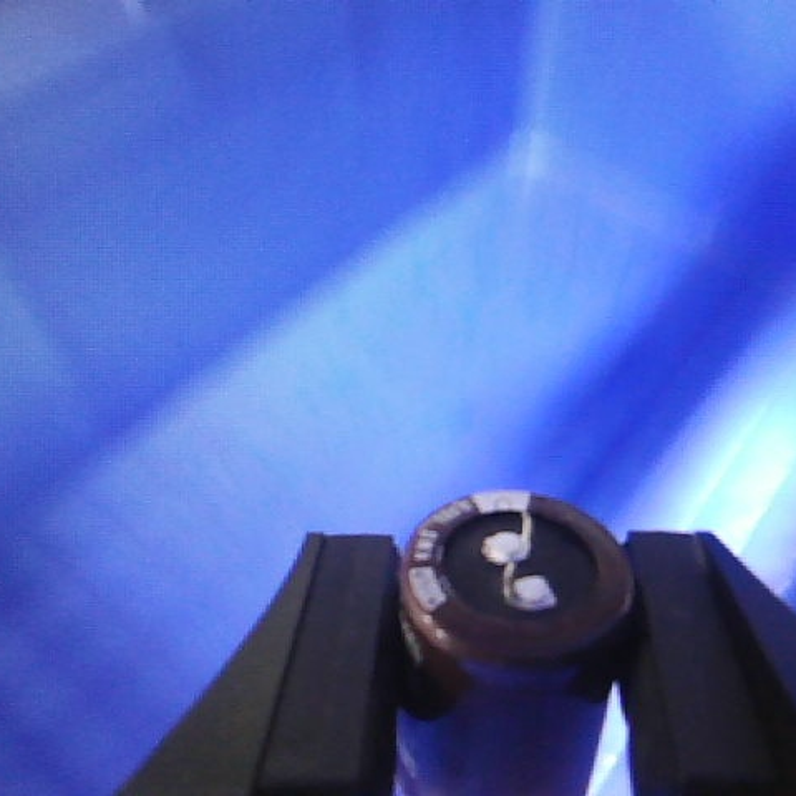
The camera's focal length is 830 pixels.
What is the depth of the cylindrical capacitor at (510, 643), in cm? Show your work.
True size ≈ 2.3 cm
Edge pixels: (407, 642), (617, 646)
Size in pixels = √((617 − 407)² + (646 − 642)²) = 210 px
Depth = focal length × true size / size in pixels = 830 × 2.3 / 210 = 9.1 cm
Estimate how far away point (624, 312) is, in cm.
39.4
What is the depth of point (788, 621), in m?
0.09
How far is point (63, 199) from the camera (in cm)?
24.0
